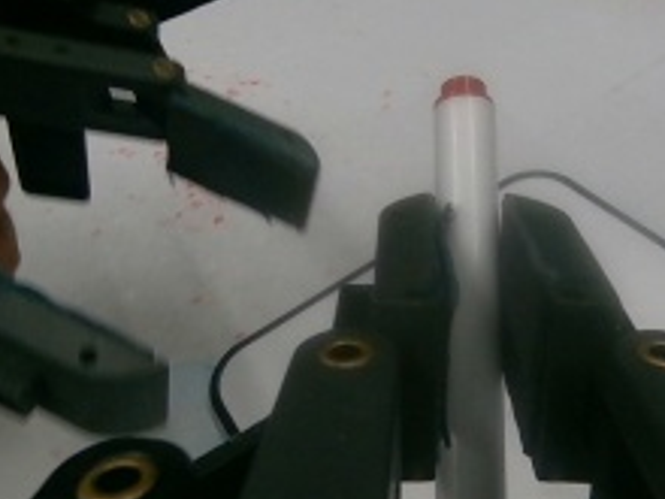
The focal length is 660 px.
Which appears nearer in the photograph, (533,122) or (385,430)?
(385,430)

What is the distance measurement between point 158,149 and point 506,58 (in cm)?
18.6

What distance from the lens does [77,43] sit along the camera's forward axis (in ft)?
0.534

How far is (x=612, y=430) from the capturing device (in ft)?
0.221

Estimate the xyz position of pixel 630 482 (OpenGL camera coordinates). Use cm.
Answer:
(3.0, -2.3, -6.3)

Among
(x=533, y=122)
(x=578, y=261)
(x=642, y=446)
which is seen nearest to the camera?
(x=642, y=446)

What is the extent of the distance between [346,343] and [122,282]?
0.751 feet

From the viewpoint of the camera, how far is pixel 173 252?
0.953 feet

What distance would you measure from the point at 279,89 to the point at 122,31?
0.195 metres

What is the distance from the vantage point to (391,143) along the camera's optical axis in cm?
30.8

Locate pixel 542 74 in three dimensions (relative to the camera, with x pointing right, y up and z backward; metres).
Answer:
(0.106, 0.089, -0.319)

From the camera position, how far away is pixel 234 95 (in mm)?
369

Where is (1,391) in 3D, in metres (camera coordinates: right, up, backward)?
(-0.056, -0.024, -0.120)

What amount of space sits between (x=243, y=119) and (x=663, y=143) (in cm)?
19.6

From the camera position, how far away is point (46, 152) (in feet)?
0.587

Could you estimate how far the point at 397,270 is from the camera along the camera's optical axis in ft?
0.268

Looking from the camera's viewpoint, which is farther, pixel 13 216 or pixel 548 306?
pixel 13 216

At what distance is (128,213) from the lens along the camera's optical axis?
0.317m

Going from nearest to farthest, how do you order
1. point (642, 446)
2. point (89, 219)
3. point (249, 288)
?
point (642, 446) → point (249, 288) → point (89, 219)

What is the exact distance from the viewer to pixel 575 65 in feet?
1.045

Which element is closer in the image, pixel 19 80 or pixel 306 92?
pixel 19 80

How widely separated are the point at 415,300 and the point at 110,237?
0.836 ft

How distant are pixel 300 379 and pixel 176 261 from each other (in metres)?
0.228
